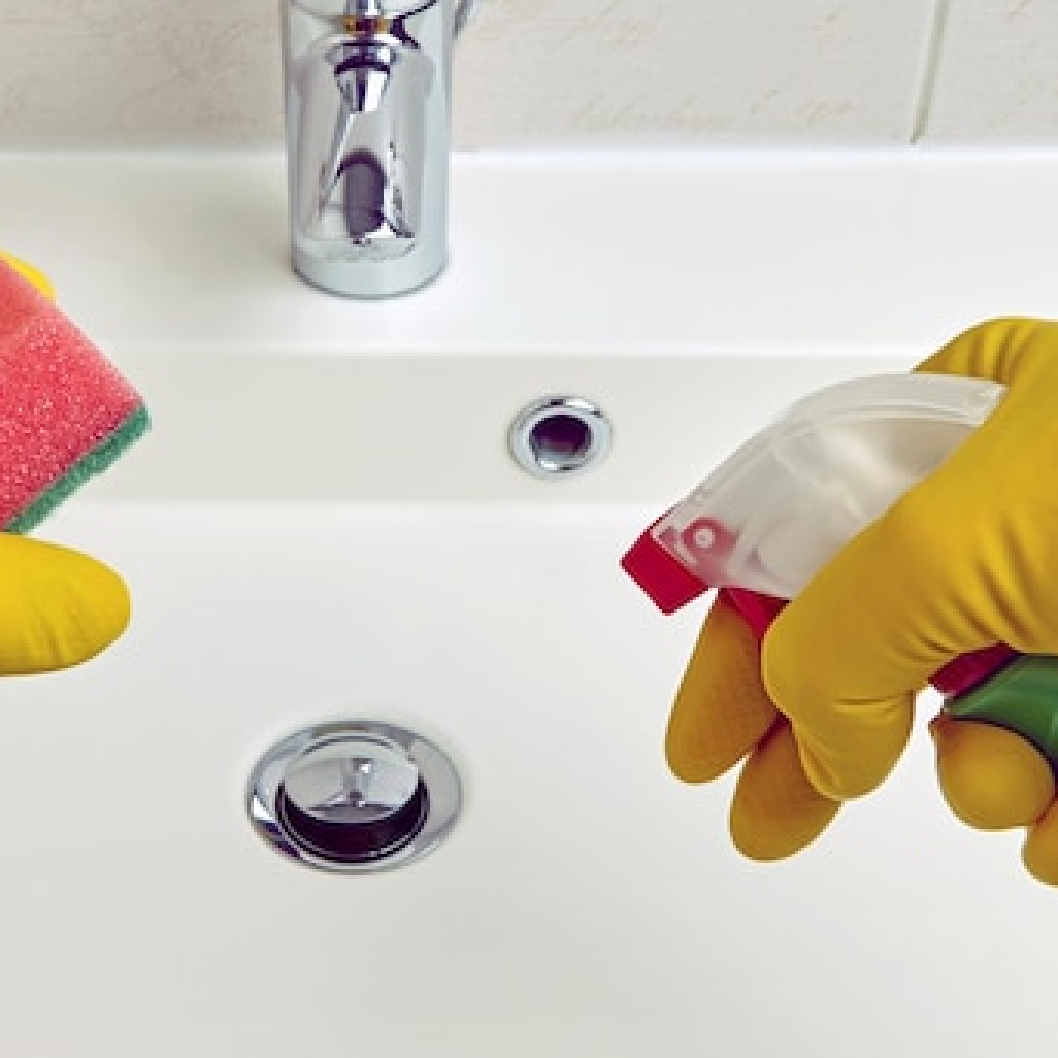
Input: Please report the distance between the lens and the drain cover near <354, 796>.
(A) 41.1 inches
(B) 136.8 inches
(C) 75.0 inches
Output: A
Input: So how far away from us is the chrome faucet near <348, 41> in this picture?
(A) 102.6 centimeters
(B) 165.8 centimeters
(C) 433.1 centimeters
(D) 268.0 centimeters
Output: A
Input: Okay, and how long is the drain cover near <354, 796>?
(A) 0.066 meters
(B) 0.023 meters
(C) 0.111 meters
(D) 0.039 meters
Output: A
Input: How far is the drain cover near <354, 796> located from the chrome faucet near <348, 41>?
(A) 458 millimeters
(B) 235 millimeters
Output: B
